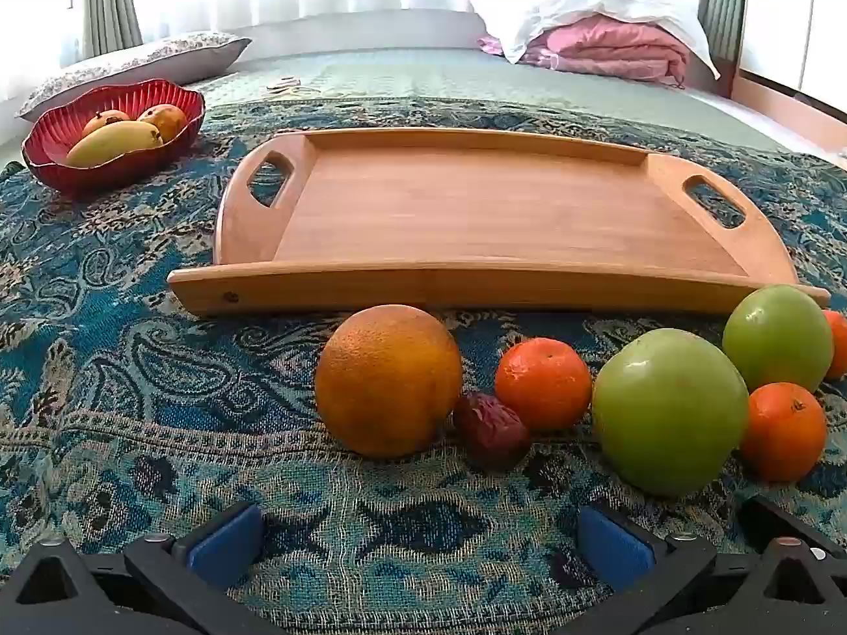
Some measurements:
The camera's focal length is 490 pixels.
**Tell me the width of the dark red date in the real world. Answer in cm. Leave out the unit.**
2.8

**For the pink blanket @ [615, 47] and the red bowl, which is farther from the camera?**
pink blanket

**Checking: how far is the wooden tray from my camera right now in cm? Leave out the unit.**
29.9

